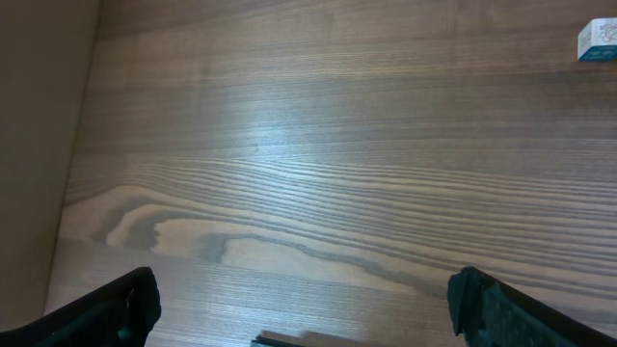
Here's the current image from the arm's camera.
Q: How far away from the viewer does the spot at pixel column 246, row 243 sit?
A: 0.437 m
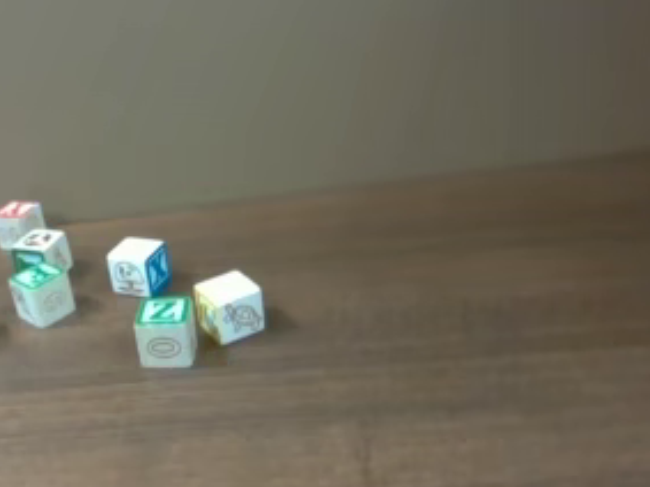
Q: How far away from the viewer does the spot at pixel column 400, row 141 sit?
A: 0.635 m
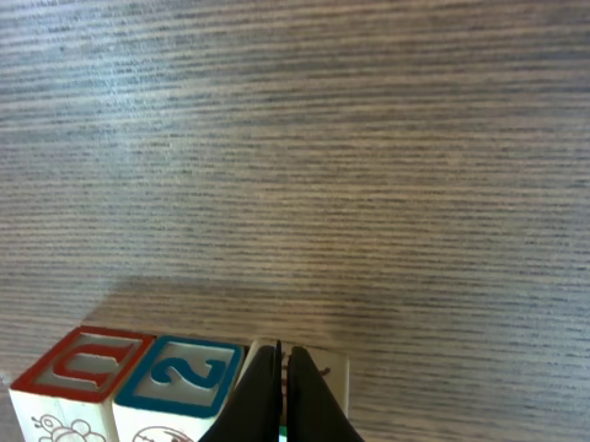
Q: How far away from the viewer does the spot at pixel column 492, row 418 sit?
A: 0.120 m
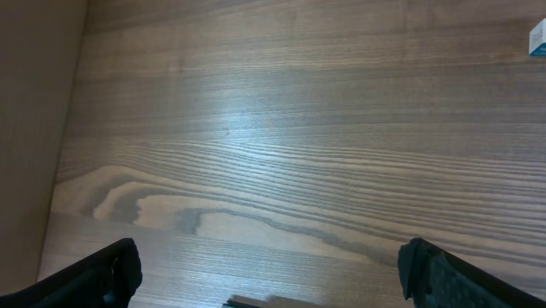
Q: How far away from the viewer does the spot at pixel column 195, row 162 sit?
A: 0.464 m
